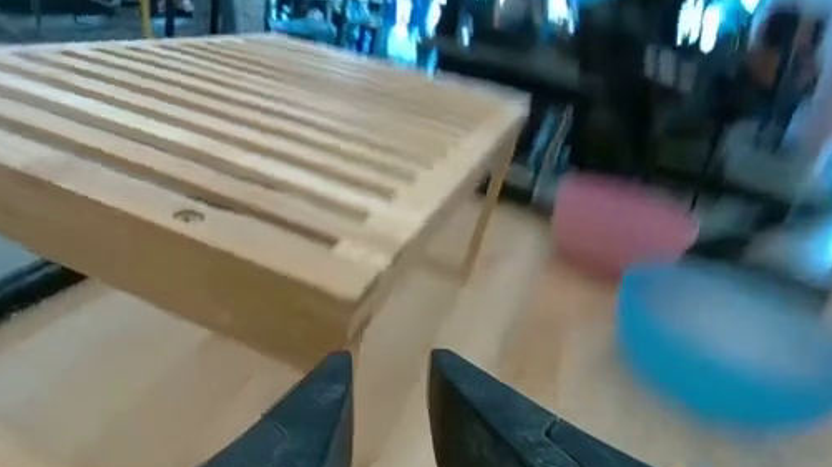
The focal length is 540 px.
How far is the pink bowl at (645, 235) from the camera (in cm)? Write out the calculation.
Actual size ≈ 13.5 cm
Edge pixels: (554, 209), (686, 249)
Size in pixels = sqrt((686 - 554)^2 + (249 - 209)^2) = 138 px
Distance = focal length * actual size / size in pixels = 540 * 13.5 / 138 = 52.8 cm
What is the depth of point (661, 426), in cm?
37.7
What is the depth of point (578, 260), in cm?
56.8
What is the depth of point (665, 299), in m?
0.476
